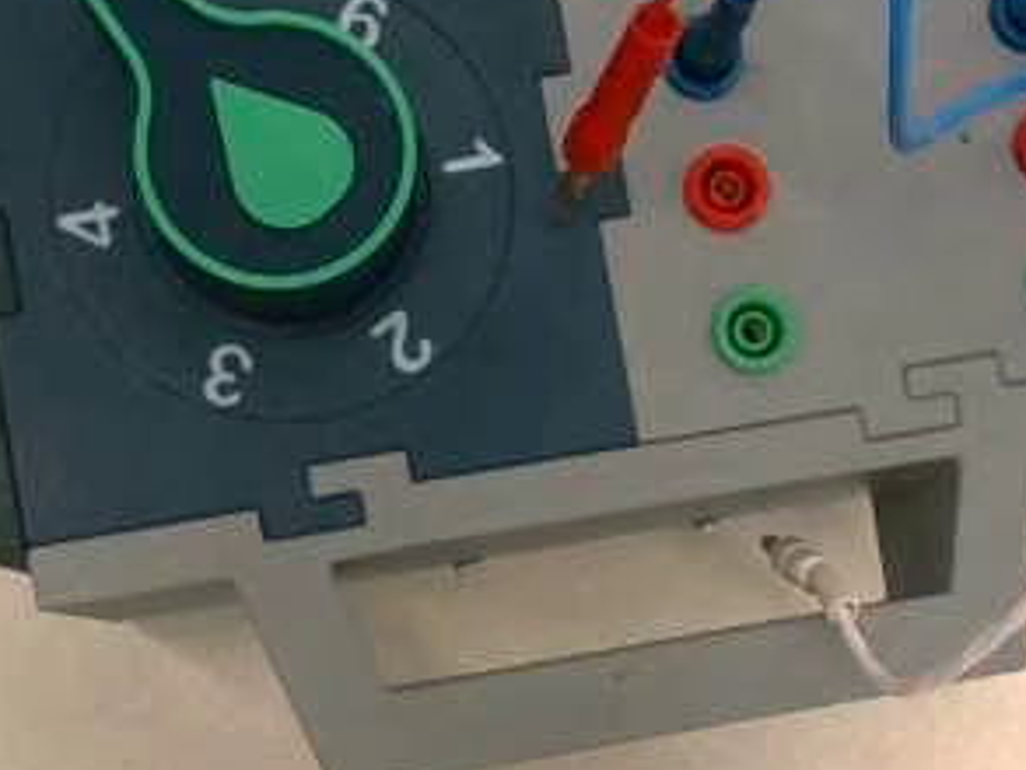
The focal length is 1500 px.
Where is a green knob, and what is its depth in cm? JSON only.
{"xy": [278, 145], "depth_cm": 21.5}
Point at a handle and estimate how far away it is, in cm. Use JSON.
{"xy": [621, 670], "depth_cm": 23.6}
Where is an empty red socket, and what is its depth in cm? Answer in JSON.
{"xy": [730, 190], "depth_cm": 23.9}
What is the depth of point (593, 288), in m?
0.238
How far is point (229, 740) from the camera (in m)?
0.317
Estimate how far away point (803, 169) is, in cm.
24.1
